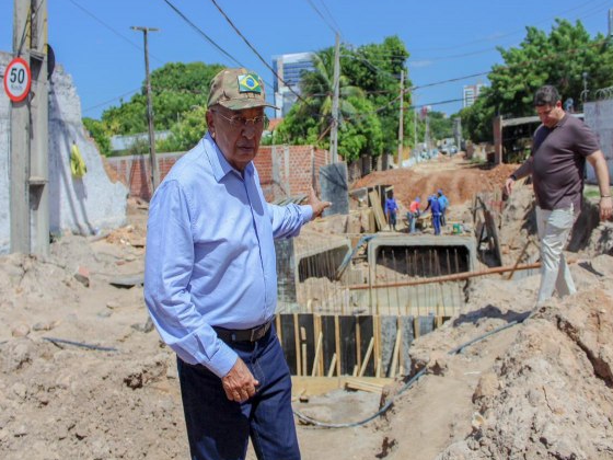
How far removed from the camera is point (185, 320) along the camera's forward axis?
204cm

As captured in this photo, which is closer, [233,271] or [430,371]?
[233,271]

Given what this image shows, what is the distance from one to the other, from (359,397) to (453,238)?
900 centimetres

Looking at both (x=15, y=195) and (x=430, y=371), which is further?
(x=15, y=195)

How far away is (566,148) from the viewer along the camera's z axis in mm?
4501

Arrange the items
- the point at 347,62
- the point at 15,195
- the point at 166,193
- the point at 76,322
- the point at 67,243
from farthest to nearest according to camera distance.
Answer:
the point at 347,62, the point at 67,243, the point at 15,195, the point at 76,322, the point at 166,193

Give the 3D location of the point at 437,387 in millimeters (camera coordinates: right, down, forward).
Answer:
(938, 1126, 4373)

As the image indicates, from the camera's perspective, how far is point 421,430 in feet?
12.3

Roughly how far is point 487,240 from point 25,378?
1501 cm

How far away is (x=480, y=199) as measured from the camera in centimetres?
1945

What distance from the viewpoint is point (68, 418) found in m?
4.12

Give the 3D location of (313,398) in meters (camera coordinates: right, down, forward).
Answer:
(0.08, 1.95, 7.08)

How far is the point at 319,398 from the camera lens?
6997mm

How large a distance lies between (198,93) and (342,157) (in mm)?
18569

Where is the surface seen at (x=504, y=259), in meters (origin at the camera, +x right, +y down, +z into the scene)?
(5.37, 0.79, 16.52)

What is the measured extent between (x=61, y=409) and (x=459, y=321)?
12.0 ft

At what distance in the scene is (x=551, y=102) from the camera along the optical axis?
441cm

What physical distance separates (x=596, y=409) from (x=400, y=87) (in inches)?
1542

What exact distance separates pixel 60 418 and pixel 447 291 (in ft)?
35.9

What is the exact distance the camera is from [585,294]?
3.66 meters

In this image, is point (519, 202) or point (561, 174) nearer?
point (561, 174)

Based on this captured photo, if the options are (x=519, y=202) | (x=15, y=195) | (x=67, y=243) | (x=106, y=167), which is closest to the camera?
(x=15, y=195)

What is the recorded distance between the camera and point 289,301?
9.67 m
